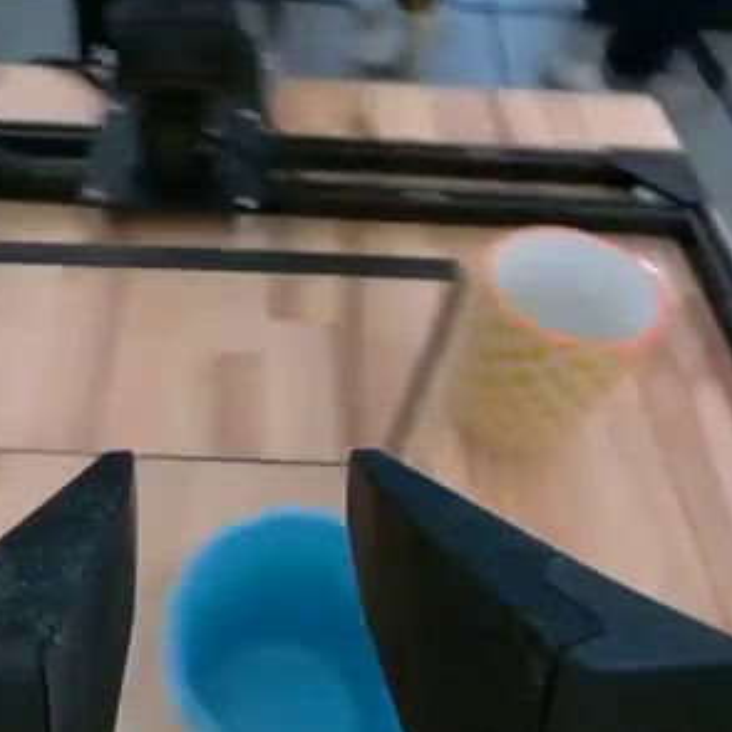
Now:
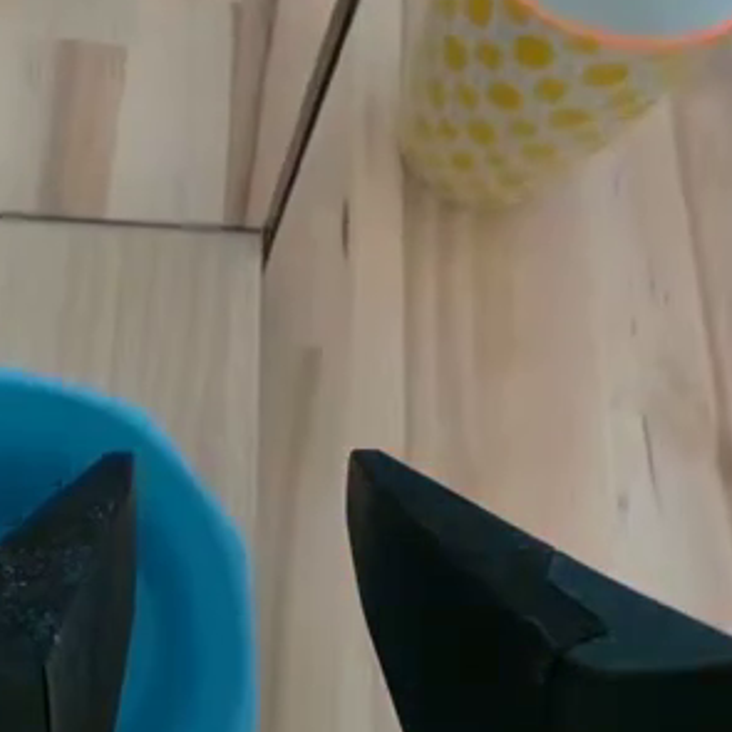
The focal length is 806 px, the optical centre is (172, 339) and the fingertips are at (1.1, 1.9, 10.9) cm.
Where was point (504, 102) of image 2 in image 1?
[523, 383]
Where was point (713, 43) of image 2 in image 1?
[644, 344]
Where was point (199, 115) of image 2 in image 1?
[316, 394]
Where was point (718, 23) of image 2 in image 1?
[642, 332]
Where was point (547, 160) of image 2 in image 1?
[556, 418]
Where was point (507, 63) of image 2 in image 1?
[520, 359]
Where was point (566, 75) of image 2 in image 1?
[559, 365]
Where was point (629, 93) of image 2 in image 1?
[600, 375]
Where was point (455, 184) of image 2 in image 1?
[497, 438]
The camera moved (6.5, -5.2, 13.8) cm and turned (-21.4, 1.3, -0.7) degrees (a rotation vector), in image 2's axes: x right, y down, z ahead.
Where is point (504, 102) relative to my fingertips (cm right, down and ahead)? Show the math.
Match in image 1: (523, 383)
Lens distortion: small, but the point shifts too little to triangulate reliably
Estimated depth ~ 24.5 cm
Right of the camera = (x - centre x) * depth / focal length = (504 - 172) * 24.5 / 806 = 10.1 cm
Down from the camera = (y - centre y) * depth / focal length = (102 - 339) * 24.5 / 806 = -7.2 cm
Offset = (right, down, depth) - fingertips = (10.1, -7.2, 24.5) - (1.1, 1.9, 10.9) = (9.0, -9.1, 13.6) cm
Between the fingers? no
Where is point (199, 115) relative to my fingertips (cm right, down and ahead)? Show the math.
Match in image 1: (316, 394)
Lens distortion: small
Without the rotation = (316, 394) rotated by (21.4, -1.3, 0.7) degrees = (304, 87)
Shift in x = 304 - 199 = 105 px
Pixels from centre = 304 - 172 = 132 px
Depth = (focal length * move right - pixels from centre * move ahead) / shift = (806 * 6.5 - 132 * 13.8) / 105 = (5239 - 1821.6) / 105 = 3417.4 / 105 = 32.5 cm
Right of the camera = (x - centre x) * depth / focal length = (199 - 172) * 32.5 / 806 = 1.1 cm
Down from the camera = (y - centre y) * depth / focal length = (115 - 339) * 32.5 / 806 = -9.0 cm
Offset = (right, down, depth) - fingertips = (1.1, -9.0, 32.5) - (1.1, 1.9, 10.9) = (0.0, -10.9, 21.6) cm
Between the fingers? no
